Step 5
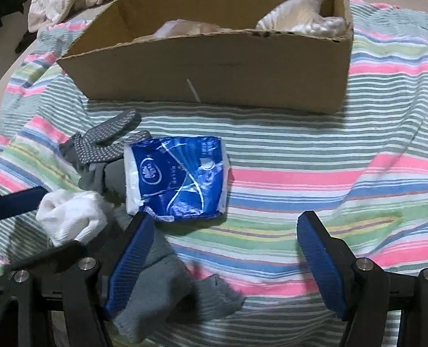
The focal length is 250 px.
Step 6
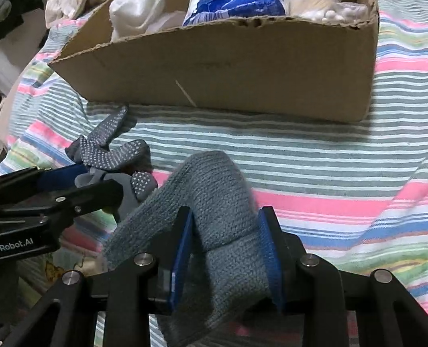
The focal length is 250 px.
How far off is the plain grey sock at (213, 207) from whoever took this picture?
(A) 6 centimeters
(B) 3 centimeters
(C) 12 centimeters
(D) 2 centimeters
C
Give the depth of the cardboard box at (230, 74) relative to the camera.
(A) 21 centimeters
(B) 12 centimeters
B
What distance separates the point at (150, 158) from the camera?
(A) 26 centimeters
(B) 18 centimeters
B
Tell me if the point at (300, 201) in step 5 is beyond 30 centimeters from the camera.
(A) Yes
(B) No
B
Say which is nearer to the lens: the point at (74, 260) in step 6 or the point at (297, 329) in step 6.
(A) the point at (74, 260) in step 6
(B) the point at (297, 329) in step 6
B
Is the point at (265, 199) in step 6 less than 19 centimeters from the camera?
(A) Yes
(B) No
A
